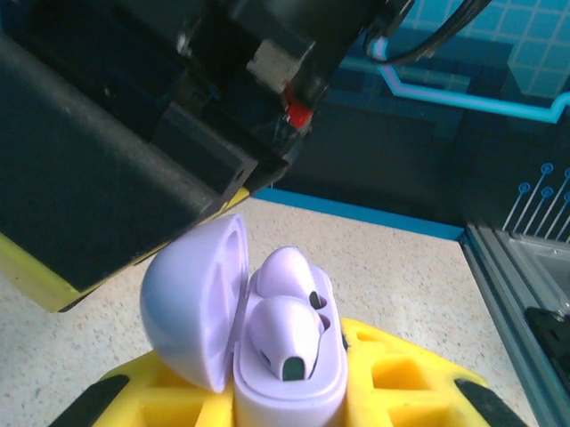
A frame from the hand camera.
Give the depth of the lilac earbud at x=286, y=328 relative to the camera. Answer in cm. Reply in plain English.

The lilac earbud at x=286, y=328 lies at roughly 5.7 centimetres from the camera.

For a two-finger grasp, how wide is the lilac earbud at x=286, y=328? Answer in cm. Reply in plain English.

Measured across, the lilac earbud at x=286, y=328 comes to 1.3 centimetres.

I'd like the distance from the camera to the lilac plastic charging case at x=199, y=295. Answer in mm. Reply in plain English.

In camera coordinates, the lilac plastic charging case at x=199, y=295 has a depth of 55 millimetres.

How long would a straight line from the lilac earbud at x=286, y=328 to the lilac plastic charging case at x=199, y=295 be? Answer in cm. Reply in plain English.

The Euclidean distance from the lilac earbud at x=286, y=328 to the lilac plastic charging case at x=199, y=295 measures 1.5 centimetres.

